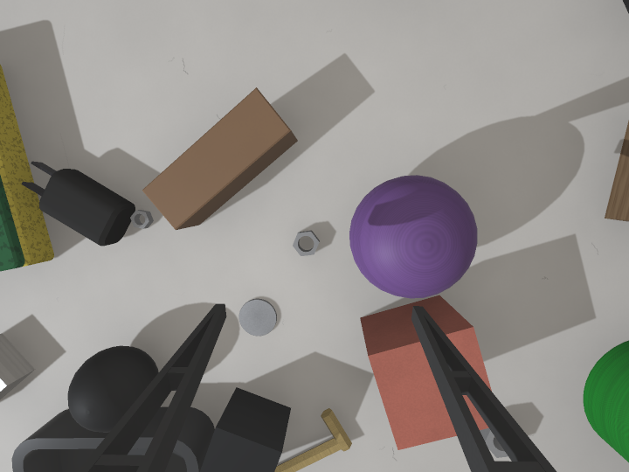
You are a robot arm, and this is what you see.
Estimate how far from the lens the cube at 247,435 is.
0.169m
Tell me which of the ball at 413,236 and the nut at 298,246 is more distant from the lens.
The nut
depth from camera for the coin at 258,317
0.194m
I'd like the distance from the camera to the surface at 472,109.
0.175m
